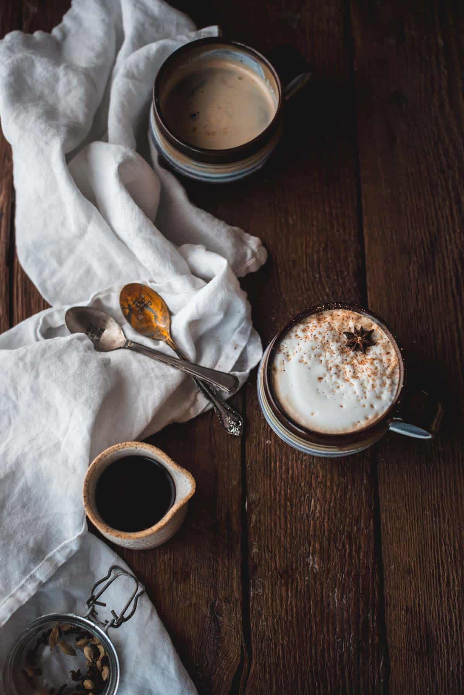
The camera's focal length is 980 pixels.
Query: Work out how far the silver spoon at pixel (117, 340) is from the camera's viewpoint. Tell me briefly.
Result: Roughly 736 millimetres from the viewpoint.
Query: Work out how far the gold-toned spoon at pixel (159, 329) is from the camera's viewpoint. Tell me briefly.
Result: Roughly 736 millimetres from the viewpoint.
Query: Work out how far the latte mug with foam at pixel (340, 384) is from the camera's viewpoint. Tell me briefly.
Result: Roughly 674 millimetres from the viewpoint.
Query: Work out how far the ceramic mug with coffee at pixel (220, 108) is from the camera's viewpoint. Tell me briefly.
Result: Roughly 770 millimetres from the viewpoint.
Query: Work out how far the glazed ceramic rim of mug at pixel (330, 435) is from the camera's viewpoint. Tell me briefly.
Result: Roughly 658 millimetres from the viewpoint.
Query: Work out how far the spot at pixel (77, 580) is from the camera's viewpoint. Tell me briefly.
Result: Roughly 708 millimetres from the viewpoint.
